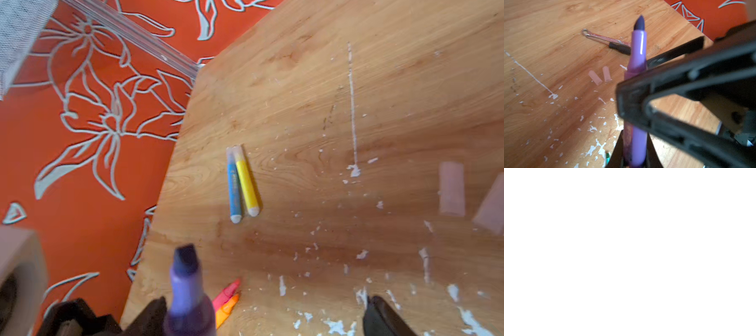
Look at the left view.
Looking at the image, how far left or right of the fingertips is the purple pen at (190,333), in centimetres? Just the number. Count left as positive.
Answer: 1.9
